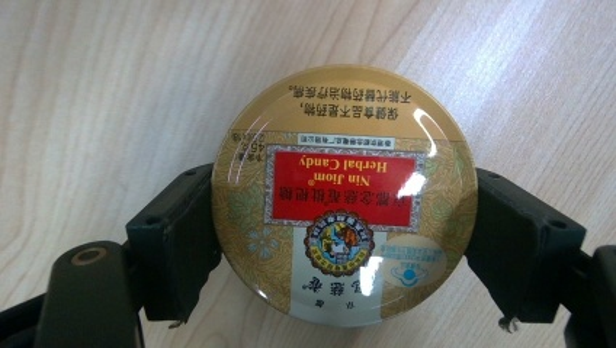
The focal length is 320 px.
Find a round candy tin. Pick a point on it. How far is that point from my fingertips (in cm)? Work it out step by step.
Where the fingertips would meet: pixel (334, 195), depth ≈ 11.4 cm
Round candy tin: pixel (345, 180), depth ≈ 8.1 cm
Forward = object depth - fingertip depth = 8.1 - 11.4 = -3.3 cm
Right of the fingertips ≈ 0.0 cm
Down from the fingertips ≈ -0.6 cm
Straight-line distance = sqrt(forward^2 + right^2 + down^2) = sqrt((-3.3)^2 + 0.0^2 + (-0.6)^2) = 3.4 cm
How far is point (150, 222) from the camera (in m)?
0.07
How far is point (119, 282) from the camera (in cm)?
5.7
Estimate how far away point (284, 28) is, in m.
0.12
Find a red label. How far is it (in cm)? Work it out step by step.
Location: (324, 181)
Opposite edges: (273, 185), (405, 192)
Span in pixels = sqrt((405 - 273)^2 + (192 - 185)^2) = 132 px
Actual span ≈ 3.4 cm
Depth = focal length * actual span / span in pixels = 320 * 3.4 / 132 = 8.2 cm
